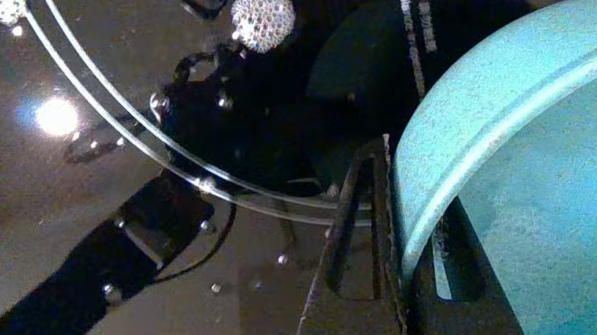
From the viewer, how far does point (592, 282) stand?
0.519 feet

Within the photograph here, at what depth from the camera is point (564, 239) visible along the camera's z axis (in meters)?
0.158

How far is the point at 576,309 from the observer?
158 mm

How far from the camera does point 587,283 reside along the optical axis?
0.158m

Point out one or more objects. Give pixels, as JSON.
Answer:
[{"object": "wet cooktop", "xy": [58, 201]}]

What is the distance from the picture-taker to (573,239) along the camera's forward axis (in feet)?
0.519
